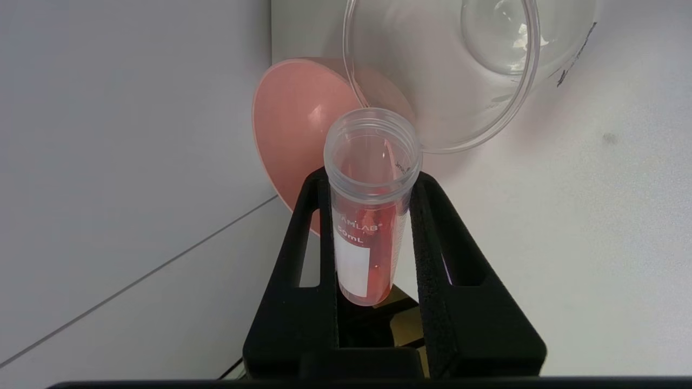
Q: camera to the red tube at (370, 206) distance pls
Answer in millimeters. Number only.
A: 113
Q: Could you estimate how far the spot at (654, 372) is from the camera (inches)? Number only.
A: 9.4
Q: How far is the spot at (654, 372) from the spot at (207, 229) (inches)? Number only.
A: 16.6
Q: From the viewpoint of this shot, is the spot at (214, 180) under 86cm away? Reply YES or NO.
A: YES
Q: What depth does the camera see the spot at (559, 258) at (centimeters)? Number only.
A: 24.7
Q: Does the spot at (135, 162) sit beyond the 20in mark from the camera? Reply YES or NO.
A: NO
